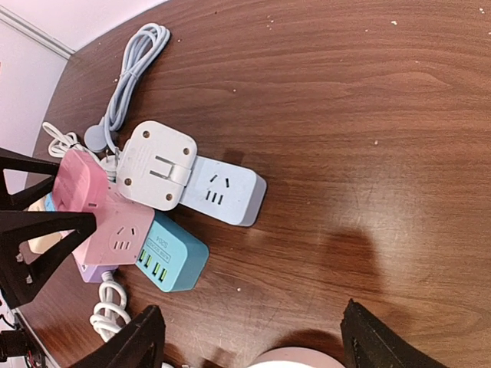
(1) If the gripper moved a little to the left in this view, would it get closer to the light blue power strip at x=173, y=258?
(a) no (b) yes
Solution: b
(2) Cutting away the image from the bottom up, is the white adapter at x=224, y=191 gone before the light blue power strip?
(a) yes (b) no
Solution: b
